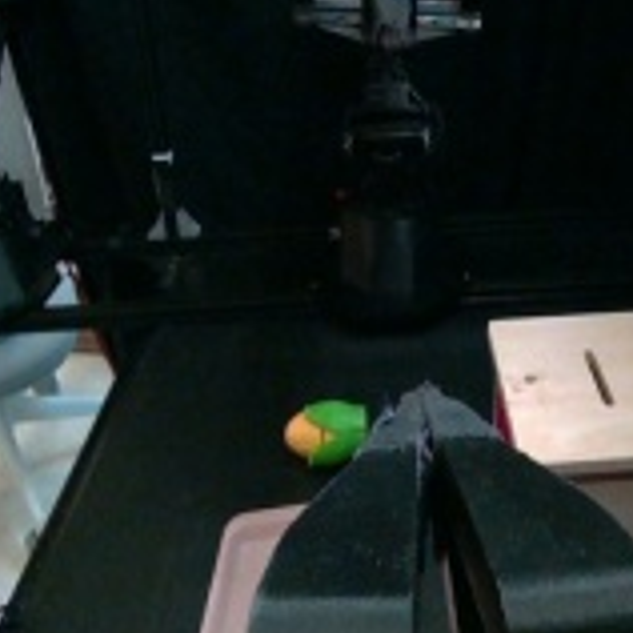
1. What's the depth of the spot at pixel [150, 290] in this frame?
~92.3 cm
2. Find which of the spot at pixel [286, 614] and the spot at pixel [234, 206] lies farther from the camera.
the spot at pixel [234, 206]
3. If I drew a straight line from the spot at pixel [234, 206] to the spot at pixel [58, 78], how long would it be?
~25.7 cm
